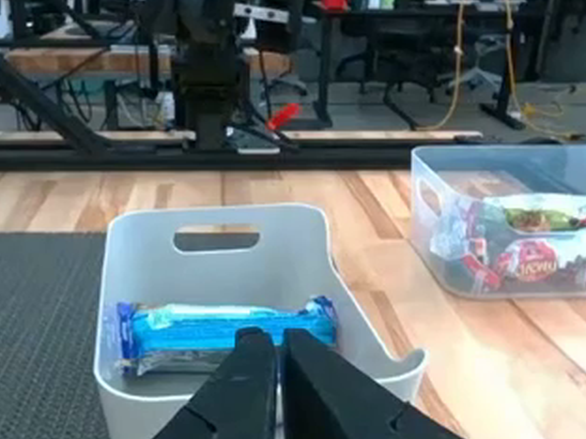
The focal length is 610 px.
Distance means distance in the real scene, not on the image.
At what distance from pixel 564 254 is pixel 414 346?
5.59 inches

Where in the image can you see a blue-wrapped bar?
[226, 329]

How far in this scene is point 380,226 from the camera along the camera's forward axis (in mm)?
603

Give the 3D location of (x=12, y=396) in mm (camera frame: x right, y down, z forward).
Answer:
(-162, 102, 333)

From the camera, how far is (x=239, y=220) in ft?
1.348

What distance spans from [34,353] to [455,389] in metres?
0.262

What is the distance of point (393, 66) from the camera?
3727mm

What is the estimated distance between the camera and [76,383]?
0.348 m

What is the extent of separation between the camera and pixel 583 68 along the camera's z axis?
409.9cm

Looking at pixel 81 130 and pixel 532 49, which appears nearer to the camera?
pixel 81 130

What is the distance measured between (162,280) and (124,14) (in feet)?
0.933

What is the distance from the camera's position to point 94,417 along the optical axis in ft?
1.055

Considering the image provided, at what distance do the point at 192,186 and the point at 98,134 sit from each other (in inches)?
7.35

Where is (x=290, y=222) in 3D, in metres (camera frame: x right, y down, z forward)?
(-0.003, 0.002, 0.414)

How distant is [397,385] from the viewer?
24.4 cm

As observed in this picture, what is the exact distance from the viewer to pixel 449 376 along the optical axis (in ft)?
1.253

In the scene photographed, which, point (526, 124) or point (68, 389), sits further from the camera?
point (526, 124)
